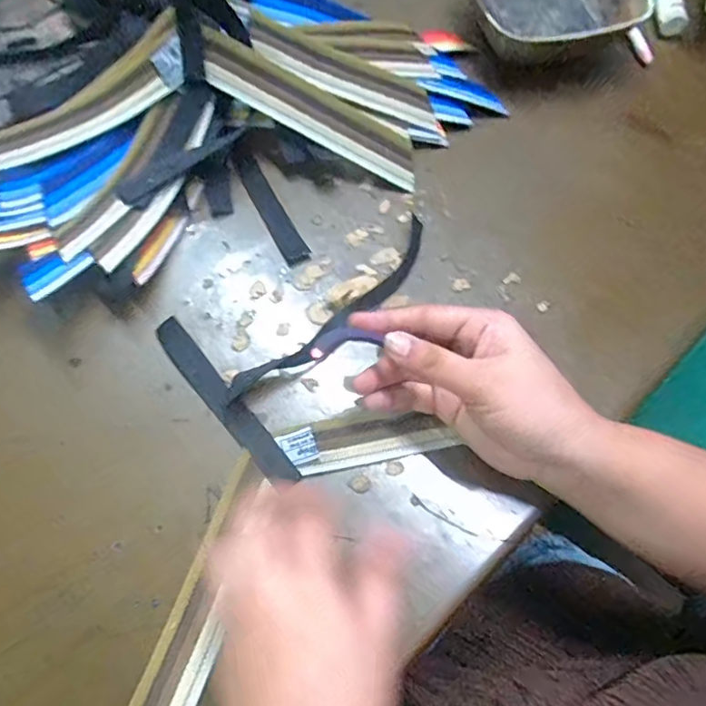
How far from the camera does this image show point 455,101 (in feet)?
1.44

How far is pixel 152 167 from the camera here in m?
0.38

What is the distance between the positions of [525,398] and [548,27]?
1.222 ft

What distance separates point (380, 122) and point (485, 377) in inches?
8.97

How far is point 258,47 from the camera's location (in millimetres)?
391

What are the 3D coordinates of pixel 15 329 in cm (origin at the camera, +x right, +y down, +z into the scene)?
(-22.7, -1.5, 33.5)

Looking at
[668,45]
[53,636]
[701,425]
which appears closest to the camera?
[53,636]

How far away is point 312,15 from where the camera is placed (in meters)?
0.42

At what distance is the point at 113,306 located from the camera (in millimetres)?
348

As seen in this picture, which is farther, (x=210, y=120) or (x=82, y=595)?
(x=210, y=120)

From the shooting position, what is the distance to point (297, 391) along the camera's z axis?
332 millimetres

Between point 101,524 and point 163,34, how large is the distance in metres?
0.33

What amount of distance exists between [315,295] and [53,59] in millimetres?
289

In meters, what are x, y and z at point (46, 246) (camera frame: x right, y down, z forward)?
(-0.206, -0.071, 0.341)

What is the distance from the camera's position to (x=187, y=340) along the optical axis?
0.34 metres

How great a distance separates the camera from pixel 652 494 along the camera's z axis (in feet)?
0.89

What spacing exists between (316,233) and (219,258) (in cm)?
7.1

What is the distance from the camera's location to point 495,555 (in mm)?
299

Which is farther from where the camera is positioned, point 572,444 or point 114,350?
point 114,350

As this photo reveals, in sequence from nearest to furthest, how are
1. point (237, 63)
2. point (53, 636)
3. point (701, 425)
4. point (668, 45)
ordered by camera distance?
1. point (53, 636)
2. point (237, 63)
3. point (668, 45)
4. point (701, 425)

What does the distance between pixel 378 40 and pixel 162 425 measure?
332 millimetres

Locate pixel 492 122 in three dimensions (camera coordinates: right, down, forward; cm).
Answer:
(10.4, -17.6, 44.5)

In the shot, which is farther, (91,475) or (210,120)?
(210,120)
